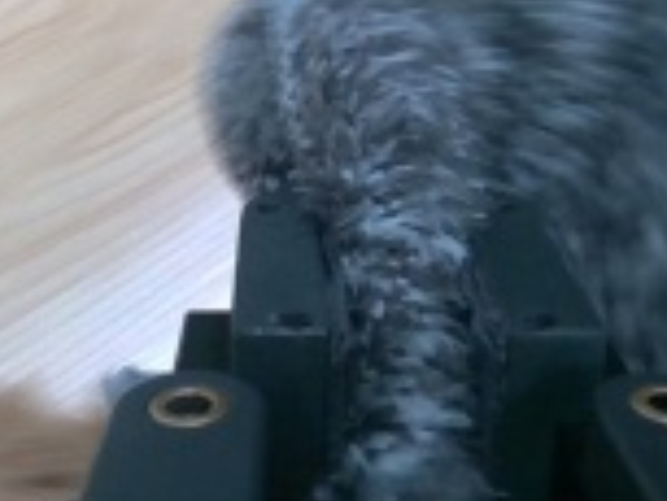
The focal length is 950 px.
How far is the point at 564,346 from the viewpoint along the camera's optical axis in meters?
0.084

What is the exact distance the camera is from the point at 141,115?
24.2cm

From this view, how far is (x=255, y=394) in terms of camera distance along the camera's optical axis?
0.258 ft

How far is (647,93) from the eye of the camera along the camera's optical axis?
0.367 feet

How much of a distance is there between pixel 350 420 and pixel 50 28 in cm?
19.4

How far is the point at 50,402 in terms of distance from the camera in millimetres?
204

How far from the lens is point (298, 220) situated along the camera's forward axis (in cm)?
10.4

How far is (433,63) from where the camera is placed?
0.357 feet

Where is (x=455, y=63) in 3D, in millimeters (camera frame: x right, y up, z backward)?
(14, 21, -110)

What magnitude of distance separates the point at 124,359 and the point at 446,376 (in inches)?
5.20

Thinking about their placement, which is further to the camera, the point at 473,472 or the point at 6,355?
the point at 6,355

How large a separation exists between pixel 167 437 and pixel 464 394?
0.032m

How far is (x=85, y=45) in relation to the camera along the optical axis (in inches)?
9.84

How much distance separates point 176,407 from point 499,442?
0.029 meters

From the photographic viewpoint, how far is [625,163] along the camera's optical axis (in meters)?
0.109

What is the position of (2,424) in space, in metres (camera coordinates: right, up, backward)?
(-0.071, -0.038, -0.201)

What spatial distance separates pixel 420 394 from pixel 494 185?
0.090ft

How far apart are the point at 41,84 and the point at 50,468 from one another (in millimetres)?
100

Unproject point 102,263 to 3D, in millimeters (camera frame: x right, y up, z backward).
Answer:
(-54, -3, -221)
